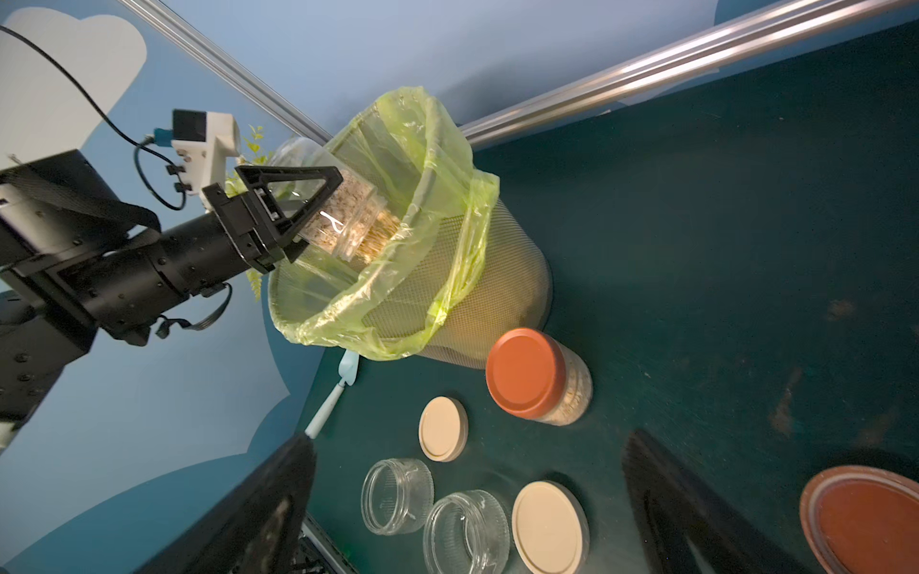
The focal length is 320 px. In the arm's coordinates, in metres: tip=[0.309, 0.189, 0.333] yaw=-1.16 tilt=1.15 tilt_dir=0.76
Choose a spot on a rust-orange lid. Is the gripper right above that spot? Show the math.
Rust-orange lid: at (844, 505)
Spot straight below the gripper: (664, 482)
Gap right in the image ~ 0.116 m
Gap up in the image ~ -0.014 m
Image right, in the arm's axes = (cos(yaw), sin(yaw)) = (cos(-1.16), sin(-1.16)) = (0.399, -0.917)
Image up, in the arm's axes = (-sin(yaw), cos(yaw)) = (0.917, 0.399)
Move = gap right * image right + gap up * image up = 0.116 * (0.399, -0.917) + (-0.014) * (0.917, 0.399) = (0.033, -0.112) m
Target = tip + move = (0.309, 0.189) + (0.033, -0.112) = (0.342, 0.077) m
Distance to move = sqrt(0.033**2 + (-0.112)**2) = 0.117 m
Lined up (within 0.02 m)? 0.117 >= 0.02, so no
